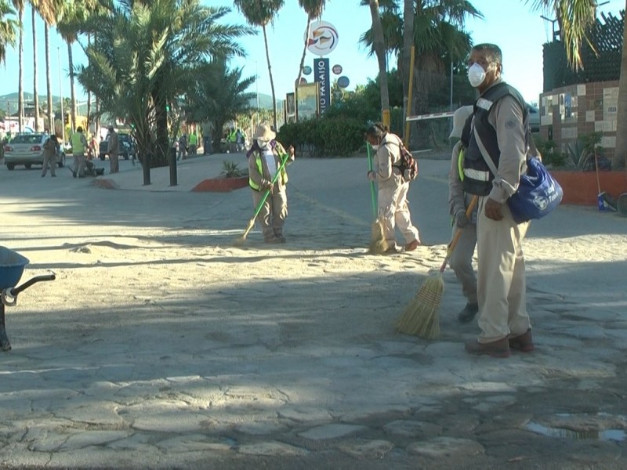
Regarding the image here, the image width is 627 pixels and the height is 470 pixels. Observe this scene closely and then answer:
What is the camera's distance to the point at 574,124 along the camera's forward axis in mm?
17094

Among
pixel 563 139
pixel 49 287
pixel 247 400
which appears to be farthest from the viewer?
pixel 563 139

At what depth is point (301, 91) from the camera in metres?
35.6

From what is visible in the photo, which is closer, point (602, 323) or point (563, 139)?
point (602, 323)

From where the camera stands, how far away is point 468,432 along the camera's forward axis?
175 inches

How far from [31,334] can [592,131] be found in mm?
11852

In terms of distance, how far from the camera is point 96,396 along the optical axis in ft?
16.6

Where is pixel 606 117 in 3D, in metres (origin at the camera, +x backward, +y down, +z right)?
(-16.58, -2.18, 5.44)

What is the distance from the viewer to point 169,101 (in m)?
30.6

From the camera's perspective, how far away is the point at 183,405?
4.89 m

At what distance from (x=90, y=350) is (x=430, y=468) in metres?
3.02

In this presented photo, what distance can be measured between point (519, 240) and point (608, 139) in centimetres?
1175

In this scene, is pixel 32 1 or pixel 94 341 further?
pixel 32 1

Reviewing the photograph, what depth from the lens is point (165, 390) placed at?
518 centimetres

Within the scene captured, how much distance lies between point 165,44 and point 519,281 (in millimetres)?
25157

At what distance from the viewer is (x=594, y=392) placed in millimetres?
5078

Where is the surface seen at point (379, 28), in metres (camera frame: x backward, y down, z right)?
(-23.06, -5.34, 1.71)

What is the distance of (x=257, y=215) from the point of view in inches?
454

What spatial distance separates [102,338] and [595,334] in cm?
358

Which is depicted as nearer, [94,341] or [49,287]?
[94,341]

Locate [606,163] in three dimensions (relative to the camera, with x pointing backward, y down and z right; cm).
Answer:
(-1412, -114, 464)

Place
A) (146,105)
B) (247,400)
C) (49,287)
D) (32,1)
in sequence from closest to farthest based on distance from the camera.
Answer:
(247,400) → (49,287) → (146,105) → (32,1)

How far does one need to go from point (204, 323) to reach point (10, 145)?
34.8m
